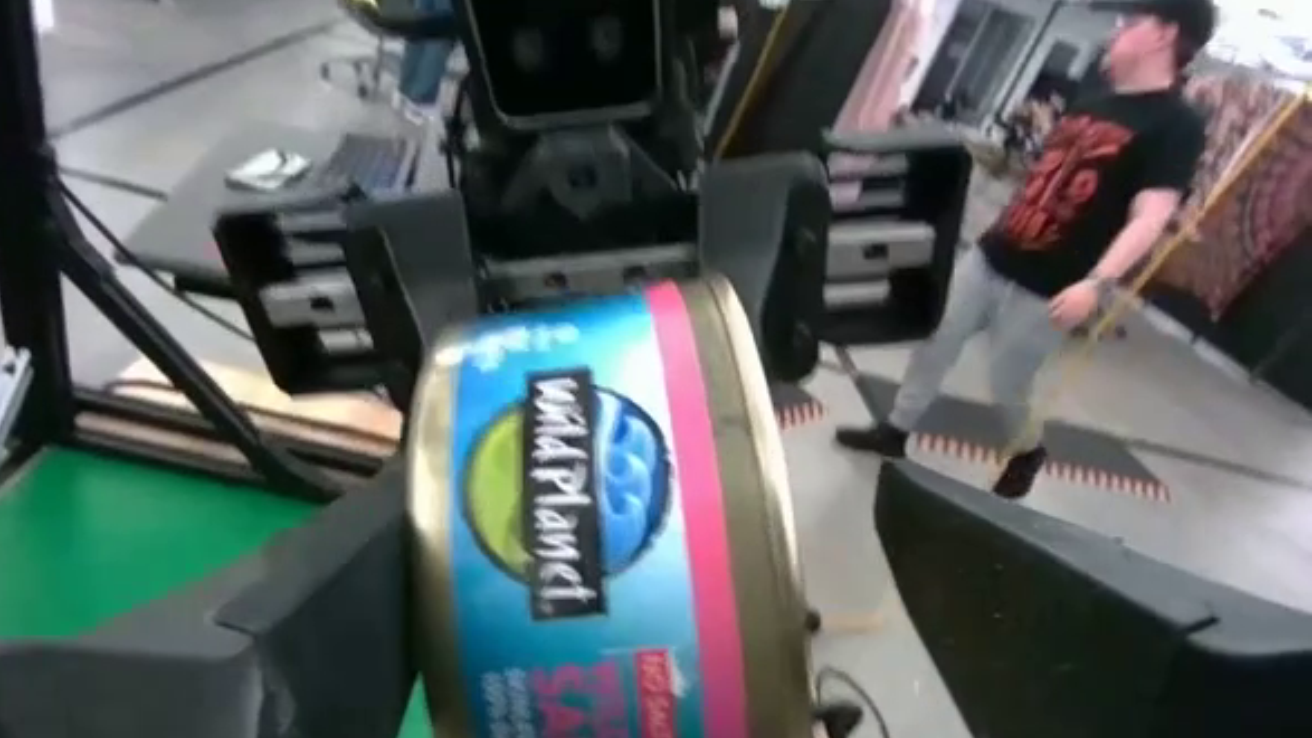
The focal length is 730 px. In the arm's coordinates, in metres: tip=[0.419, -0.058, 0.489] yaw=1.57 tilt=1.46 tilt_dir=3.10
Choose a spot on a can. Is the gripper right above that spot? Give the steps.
Can: pixel (577, 513)
Going straight down, the gripper lands at: (676, 485)
Gap right in the image: about -0.016 m
Gap up in the image: about -0.020 m
Image right, in the arm's axes = (cos(yaw), sin(yaw)) = (cos(1.57), sin(1.57)) = (0.001, 1.000)
Image up, in the arm's axes = (-sin(yaw), cos(yaw)) = (-1.000, 0.001)
Move = gap right * image right + gap up * image up = -0.016 * (0.001, 1.000) + (-0.020) * (-1.000, 0.001) = (0.020, -0.016) m
New position = tip + move = (0.419, -0.058) + (0.020, -0.016) = (0.439, -0.074) m
Distance to move = sqrt(0.020^2 + (-0.016)^2) = 0.026 m
Lined up (within 0.02 m)? 0.026 >= 0.02, so no
